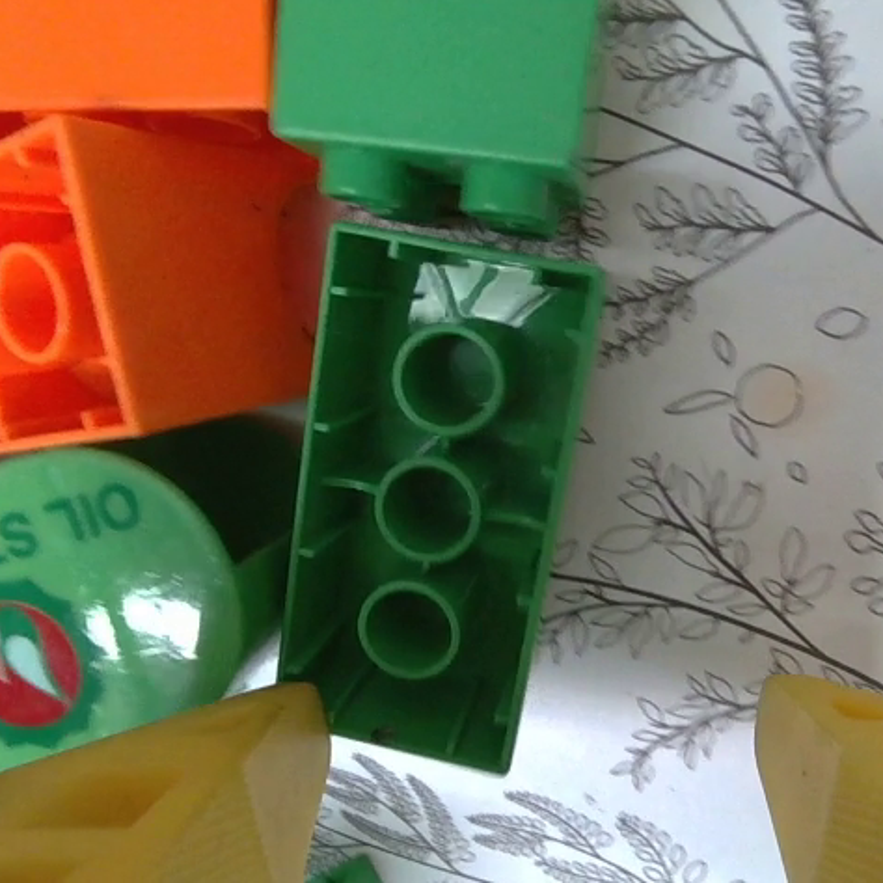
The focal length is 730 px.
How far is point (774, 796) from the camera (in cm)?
8.9
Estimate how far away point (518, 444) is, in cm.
10.3
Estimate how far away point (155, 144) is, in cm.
7.9
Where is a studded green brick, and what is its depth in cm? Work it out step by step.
Position in the image: (436, 101)
Edges: (273, 98), (586, 113)
Size in pixels = √((586 - 273)² + (113 - 98)²) = 313 px
Physical size ≈ 3.2 cm
Distance = focal length · physical size / size in pixels = 730 · 3.2 / 313 = 7.5 cm
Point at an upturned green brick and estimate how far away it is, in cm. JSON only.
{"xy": [436, 550], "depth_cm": 9.2}
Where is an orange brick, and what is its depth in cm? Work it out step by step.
Position in the image: (101, 289)
Edges: (122, 125), (122, 436)
Size in pixels = 436 - 125 = 311 px
Physical size ≈ 3.2 cm
Distance = focal length · physical size / size in pixels = 730 · 3.2 / 311 = 7.5 cm
